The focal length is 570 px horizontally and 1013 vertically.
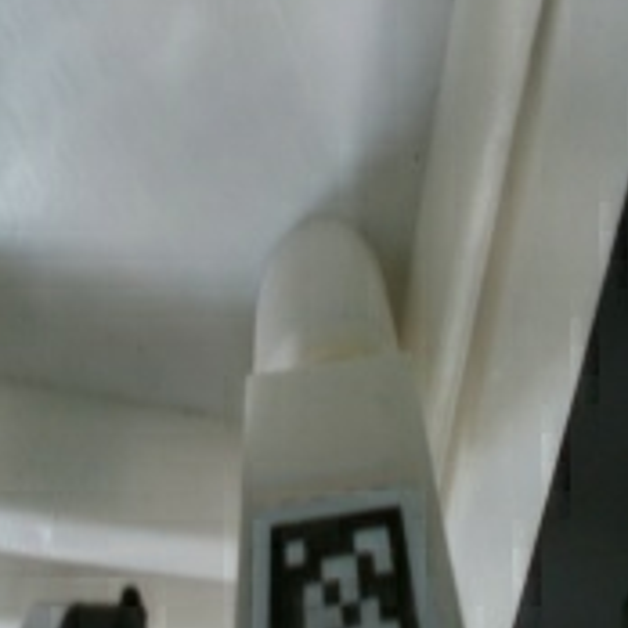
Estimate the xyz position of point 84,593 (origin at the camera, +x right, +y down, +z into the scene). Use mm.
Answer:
(-53, 37, 135)

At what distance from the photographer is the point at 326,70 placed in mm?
128

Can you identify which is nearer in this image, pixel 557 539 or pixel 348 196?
pixel 348 196

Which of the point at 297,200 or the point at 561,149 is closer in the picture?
the point at 561,149

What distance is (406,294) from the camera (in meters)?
0.145

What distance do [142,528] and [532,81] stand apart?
97 millimetres

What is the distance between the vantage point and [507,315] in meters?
0.119

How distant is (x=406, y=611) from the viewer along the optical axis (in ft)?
0.257

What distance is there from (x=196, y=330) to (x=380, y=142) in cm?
5.3

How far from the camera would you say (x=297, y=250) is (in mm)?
134

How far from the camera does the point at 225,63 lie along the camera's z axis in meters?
0.127

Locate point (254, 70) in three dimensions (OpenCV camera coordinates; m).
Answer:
(-0.013, -0.030, 0.128)

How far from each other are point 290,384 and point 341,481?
0.061 ft

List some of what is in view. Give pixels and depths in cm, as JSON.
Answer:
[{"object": "leg", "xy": [341, 485], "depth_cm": 9.2}]

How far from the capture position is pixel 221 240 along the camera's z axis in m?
0.139

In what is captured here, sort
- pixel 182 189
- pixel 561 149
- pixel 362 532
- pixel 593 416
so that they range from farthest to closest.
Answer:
pixel 593 416 > pixel 182 189 > pixel 561 149 > pixel 362 532

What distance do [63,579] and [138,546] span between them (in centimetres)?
2.0

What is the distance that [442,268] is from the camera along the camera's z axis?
0.121 metres
